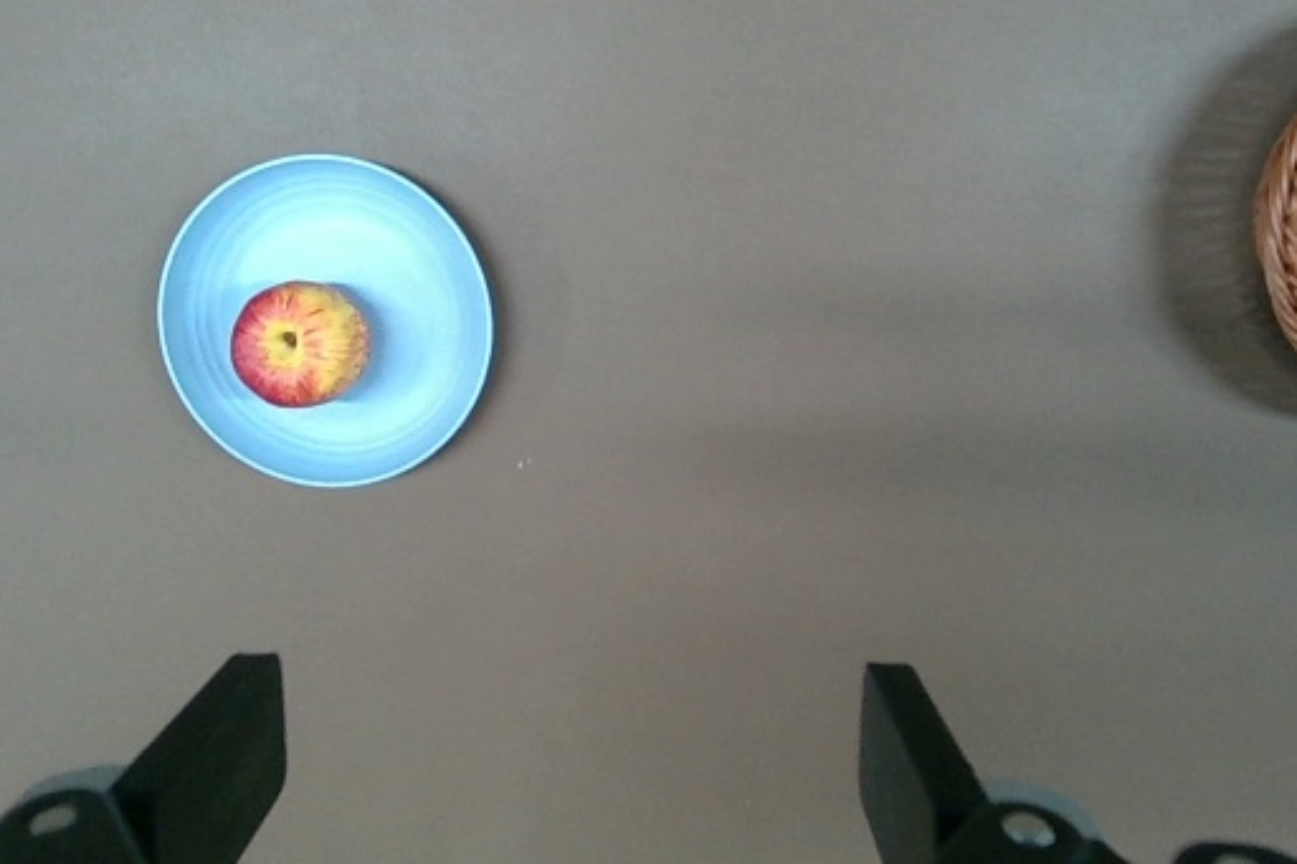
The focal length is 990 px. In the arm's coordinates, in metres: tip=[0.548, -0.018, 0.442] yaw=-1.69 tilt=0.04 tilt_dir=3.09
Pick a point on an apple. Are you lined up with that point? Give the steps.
Apple: pixel (300, 348)
Where the gripper would land: (618, 356)
Offset right in the picture ≈ -0.175 m
Offset up in the picture ≈ 0.016 m
Picture right, in the arm's axes = (cos(yaw), sin(yaw)) = (cos(-1.69), sin(-1.69)) = (-0.119, -0.993)
Picture up, in the arm's axes = (-sin(yaw), cos(yaw)) = (0.993, -0.119)
Move = offset right * picture right + offset up * picture up = -0.175 * (-0.119, -0.993) + 0.016 * (0.993, -0.119) = (0.037, 0.172) m
Goal = tip + move = (0.548, -0.018) + (0.037, 0.172) = (0.585, 0.154) m
Distance to move = sqrt(0.037^2 + 0.172^2) = 0.176 m
Lined up (within 0.02 m)? 0.176 >= 0.02, so no
